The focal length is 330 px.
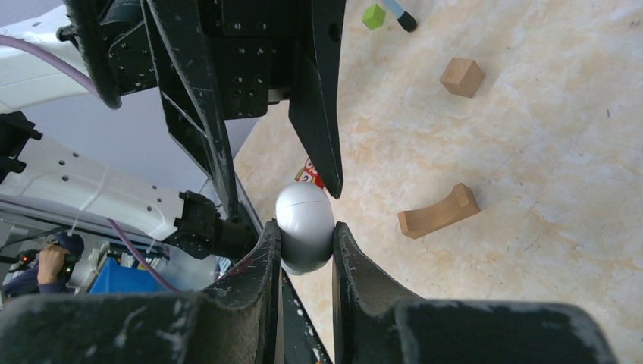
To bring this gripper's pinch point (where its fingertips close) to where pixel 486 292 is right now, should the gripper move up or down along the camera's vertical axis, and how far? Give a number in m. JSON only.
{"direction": "down", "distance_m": 0.075}

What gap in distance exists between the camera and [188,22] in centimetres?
13.6

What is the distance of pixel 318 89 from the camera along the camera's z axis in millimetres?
161

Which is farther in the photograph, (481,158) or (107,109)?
(107,109)

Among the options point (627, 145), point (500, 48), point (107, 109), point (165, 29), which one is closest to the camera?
point (165, 29)

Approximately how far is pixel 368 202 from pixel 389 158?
0.062 metres

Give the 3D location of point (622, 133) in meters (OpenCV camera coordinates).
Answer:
(0.238, -0.040, 0.256)

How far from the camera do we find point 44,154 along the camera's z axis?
370 millimetres

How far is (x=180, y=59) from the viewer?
0.136 meters

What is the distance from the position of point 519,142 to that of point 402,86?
0.188 meters

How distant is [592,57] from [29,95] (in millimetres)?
494

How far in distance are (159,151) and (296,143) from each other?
1.183 ft

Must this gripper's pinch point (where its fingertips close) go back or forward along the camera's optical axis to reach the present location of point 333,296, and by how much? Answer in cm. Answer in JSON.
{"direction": "back", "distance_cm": 7.7}

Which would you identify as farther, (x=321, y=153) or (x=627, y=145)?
(x=627, y=145)

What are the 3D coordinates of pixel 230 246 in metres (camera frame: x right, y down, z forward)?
(-0.153, 0.105, 0.549)

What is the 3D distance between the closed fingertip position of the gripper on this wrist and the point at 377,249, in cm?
25.6

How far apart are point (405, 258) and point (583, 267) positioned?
156mm

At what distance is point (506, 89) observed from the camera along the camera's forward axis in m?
0.340

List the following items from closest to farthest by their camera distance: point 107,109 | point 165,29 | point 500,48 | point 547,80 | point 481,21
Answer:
point 165,29, point 547,80, point 500,48, point 481,21, point 107,109

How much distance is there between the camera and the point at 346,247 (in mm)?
109

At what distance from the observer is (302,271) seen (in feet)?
0.297

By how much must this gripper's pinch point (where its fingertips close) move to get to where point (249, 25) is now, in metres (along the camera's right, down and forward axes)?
(-0.033, -0.101, 0.017)

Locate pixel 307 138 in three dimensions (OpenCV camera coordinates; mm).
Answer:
(-8, -26, 183)

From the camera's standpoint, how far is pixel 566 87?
29.9 cm

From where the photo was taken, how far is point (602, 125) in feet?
0.880

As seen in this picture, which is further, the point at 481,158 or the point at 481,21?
the point at 481,21

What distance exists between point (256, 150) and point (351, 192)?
32.1 cm
